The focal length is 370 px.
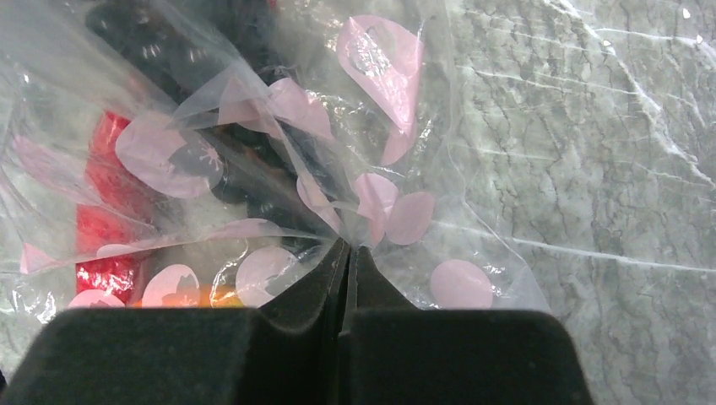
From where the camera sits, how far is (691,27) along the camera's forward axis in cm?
16.5

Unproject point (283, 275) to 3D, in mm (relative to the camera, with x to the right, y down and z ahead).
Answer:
(-39, 36, 177)

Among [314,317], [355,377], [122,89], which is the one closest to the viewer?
[355,377]

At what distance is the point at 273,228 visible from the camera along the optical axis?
0.578 ft

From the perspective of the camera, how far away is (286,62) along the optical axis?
165 millimetres

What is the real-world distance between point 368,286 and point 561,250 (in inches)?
5.35

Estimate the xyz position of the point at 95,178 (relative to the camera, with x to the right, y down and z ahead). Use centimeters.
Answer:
(-12.6, -1.0, 17.0)

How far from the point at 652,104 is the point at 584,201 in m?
0.054

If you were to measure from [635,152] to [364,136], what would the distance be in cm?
13.2

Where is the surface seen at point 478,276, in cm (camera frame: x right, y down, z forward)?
(5.8, 3.8, 18.5)

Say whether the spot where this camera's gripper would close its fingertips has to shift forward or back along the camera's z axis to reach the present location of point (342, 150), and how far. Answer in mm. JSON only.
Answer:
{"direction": "forward", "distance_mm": 21}

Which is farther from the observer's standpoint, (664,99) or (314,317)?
(664,99)

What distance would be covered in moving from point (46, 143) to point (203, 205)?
0.077 meters

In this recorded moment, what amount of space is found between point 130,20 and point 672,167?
26.2cm

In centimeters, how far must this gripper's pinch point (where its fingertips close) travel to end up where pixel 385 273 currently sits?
4.2

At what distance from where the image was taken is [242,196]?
173 millimetres

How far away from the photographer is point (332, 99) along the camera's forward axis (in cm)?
16.8

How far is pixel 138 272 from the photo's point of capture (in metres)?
0.178

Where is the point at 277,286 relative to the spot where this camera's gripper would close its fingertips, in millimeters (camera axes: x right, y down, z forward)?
(-37, 23, 28)

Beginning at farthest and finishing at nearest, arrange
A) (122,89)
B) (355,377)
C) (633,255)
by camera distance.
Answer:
(633,255) > (122,89) > (355,377)

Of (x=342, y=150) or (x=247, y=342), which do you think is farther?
(x=342, y=150)

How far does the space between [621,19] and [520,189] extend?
0.087 m

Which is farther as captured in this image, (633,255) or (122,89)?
(633,255)

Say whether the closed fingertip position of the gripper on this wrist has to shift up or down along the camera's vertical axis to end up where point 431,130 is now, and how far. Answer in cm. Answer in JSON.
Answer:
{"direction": "up", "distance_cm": 5.2}

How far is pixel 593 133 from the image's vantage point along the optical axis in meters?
0.174

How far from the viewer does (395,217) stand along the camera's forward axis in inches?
6.91

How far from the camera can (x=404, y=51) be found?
16.4 centimetres
